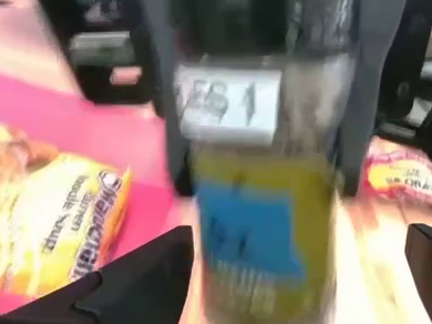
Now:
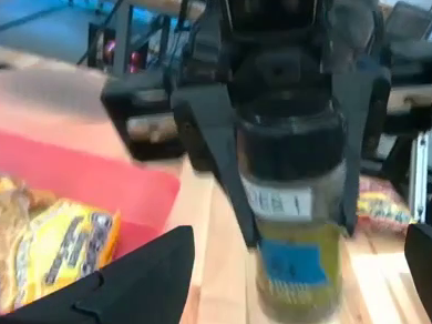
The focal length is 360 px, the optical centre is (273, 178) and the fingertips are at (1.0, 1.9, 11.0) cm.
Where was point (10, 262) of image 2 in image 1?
[3, 224]
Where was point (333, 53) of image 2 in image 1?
out of view
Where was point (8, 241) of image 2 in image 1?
[1, 199]
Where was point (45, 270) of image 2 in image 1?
[44, 235]
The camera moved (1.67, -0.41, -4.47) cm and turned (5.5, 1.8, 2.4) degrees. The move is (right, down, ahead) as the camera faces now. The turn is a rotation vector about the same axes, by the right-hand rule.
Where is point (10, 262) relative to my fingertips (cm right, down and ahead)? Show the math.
Match in image 1: (3, 224)
Lens distortion: small
With the camera's turn undone = (3, 224) rotated by (-5.5, -1.8, -2.4) degrees = (-17, 273)
Shift in x = -17 - 10 = -27 px
Pixels from centre = -17 - 273 = -290 px
Depth = (focal length × move right - pixels from centre × move ahead) / shift = (360 × 1.67 - (-290) × (-4.47)) / (-27) = (601.2 - 1296.3) / (-27) = -695.1 / (-27) = 25.7 cm
Right of the camera ≈ -19.1 cm
Down from the camera ≈ 6.1 cm
Offset = (right, down, depth) - fingertips = (-19.1, 6.1, 25.7) - (1.0, 1.9, 11.0) = (-20.1, 4.2, 14.7) cm
Between the fingers? no
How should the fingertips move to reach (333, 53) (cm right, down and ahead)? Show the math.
Match in image 1: out of view, so can't triangulate
Estimated depth ≈ 20.1 cm
Right of the camera = (x - centre x) × depth / focal length = (333 - 273) × 20.1 / 360 = 3.4 cm
Down from the camera = (y - centre y) × depth / focal length = (53 - 178) × 20.1 / 360 = -7.0 cm
Offset = (right, down, depth) - fingertips = (3.4, -7.0, 20.1) - (1.0, 1.9, 11.0) = (2.4, -8.9, 9.1) cm
Between the fingers? no
